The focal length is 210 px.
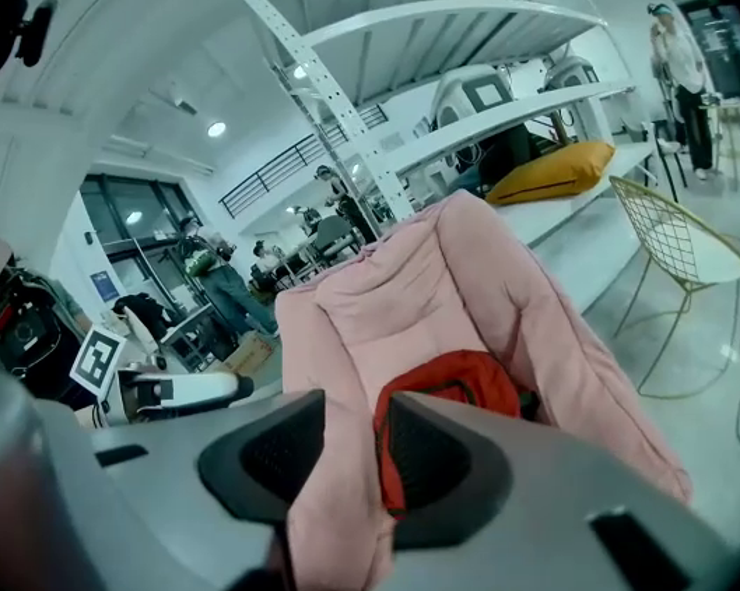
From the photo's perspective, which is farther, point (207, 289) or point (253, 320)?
point (253, 320)

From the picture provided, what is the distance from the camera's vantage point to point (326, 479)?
328mm

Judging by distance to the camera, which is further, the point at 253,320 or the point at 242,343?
the point at 253,320

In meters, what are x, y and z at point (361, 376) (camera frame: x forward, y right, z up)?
(0.554, -0.021, -0.221)

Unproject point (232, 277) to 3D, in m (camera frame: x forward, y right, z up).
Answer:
(1.850, -1.357, 0.180)

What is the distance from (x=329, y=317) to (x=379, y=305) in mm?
157

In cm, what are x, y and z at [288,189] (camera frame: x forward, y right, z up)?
(520.7, -220.8, 294.8)

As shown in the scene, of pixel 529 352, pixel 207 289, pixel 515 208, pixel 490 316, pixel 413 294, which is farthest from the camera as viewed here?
pixel 207 289

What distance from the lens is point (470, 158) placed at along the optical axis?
1140 millimetres

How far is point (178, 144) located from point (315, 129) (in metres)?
5.847

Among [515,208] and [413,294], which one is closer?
[413,294]

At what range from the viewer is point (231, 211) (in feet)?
17.253

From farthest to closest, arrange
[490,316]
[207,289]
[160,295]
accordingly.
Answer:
[160,295] > [207,289] > [490,316]

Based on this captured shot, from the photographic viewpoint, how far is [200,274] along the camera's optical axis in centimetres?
169.1

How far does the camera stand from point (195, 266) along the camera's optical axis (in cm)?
161.9

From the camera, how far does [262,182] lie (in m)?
5.075

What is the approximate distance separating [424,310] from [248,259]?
242.09 inches

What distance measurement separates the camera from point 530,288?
1.173 feet

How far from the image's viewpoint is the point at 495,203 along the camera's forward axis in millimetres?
916

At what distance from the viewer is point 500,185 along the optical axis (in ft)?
2.821

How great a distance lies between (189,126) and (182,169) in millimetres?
1528

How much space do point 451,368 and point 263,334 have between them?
2041 mm

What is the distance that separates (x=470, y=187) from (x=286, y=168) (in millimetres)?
5355
